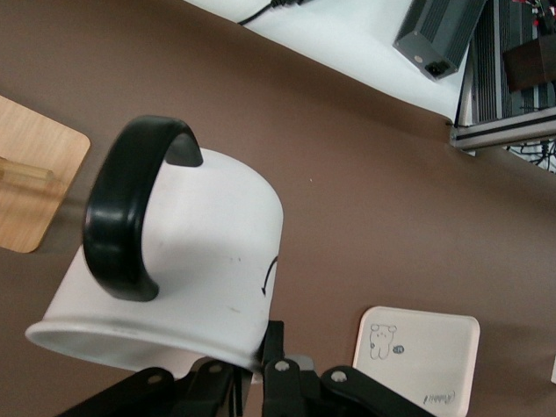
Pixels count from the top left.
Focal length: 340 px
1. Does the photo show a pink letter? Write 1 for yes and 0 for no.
0
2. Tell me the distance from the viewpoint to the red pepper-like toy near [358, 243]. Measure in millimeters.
can't see any red pepper-like toy
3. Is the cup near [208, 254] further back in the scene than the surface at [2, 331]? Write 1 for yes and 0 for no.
0
